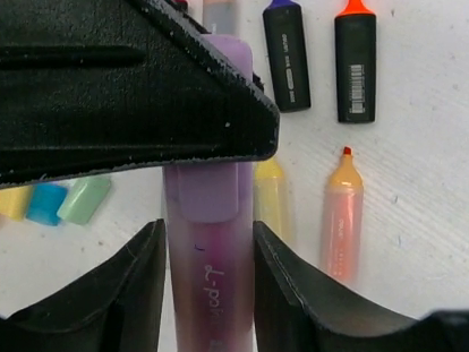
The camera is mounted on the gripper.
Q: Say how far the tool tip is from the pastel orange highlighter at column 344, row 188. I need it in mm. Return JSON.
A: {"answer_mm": 165}
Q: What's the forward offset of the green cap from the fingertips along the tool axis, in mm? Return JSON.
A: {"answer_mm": 108}
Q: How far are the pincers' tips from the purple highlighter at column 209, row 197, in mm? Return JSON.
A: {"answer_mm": 36}
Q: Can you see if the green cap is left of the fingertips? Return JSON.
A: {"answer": true}
